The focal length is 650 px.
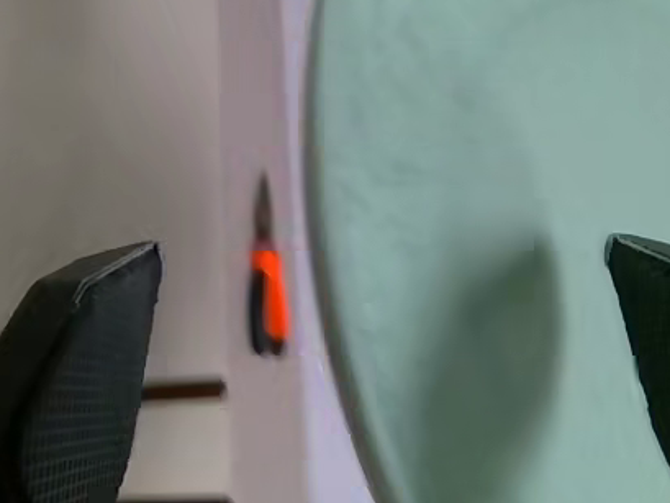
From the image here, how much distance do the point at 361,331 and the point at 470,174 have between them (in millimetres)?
41

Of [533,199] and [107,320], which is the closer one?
[107,320]

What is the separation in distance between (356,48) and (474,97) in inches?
1.14

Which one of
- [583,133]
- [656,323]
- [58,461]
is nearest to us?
[58,461]

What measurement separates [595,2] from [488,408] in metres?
0.092

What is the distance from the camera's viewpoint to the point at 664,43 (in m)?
0.150

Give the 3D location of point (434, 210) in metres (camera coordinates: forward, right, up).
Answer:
(0.103, 0.016, 0.007)

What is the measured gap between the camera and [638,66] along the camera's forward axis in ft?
0.471

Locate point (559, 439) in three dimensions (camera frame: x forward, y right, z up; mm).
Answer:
(105, 36, -30)

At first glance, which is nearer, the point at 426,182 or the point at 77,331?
the point at 77,331

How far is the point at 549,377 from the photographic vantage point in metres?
0.108

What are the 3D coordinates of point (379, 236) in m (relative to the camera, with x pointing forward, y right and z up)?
(0.094, 0.006, 0.002)

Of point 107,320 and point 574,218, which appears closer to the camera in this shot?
point 107,320

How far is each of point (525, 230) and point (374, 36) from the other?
0.043 meters

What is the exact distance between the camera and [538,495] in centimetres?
10.1

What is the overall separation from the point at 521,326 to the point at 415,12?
0.179 feet

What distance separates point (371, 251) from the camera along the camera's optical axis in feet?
0.301

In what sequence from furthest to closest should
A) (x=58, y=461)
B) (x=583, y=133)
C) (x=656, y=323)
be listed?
(x=583, y=133) > (x=656, y=323) > (x=58, y=461)

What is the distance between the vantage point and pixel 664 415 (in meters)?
0.089

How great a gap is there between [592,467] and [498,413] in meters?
0.020

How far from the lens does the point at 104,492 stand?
7.7cm

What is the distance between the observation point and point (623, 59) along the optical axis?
0.463 ft

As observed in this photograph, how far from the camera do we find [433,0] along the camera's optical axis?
0.355ft
